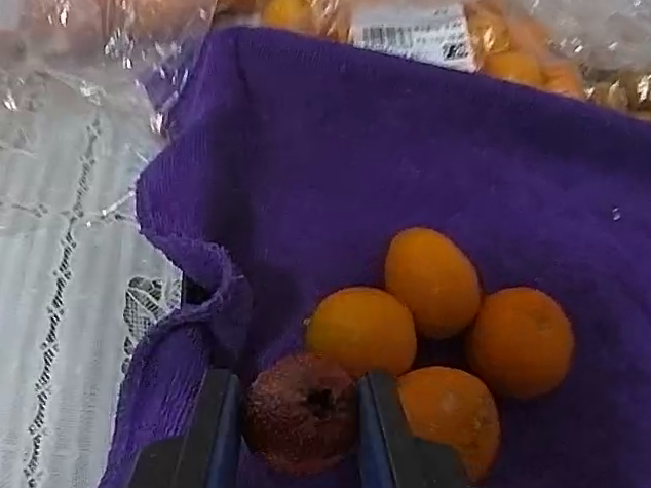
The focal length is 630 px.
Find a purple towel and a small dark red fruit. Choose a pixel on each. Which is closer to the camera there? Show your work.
Purple towel: pixel (303, 153), depth ≈ 24.8 cm
Small dark red fruit: pixel (303, 404), depth ≈ 11.2 cm
Compare the depths: 11.2 < 24.8
Answer: small dark red fruit
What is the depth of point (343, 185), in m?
0.249
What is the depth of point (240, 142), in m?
0.227
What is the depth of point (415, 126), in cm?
26.3
